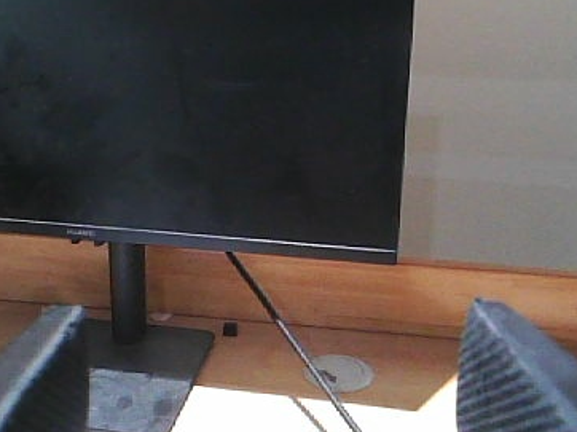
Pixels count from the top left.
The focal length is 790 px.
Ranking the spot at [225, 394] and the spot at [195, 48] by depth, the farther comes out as the spot at [225, 394].
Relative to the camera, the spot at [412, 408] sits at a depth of 75.4 centimeters.
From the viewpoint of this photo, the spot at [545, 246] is 143.0 centimeters away.
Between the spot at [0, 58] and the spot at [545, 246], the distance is 106.3 centimeters.
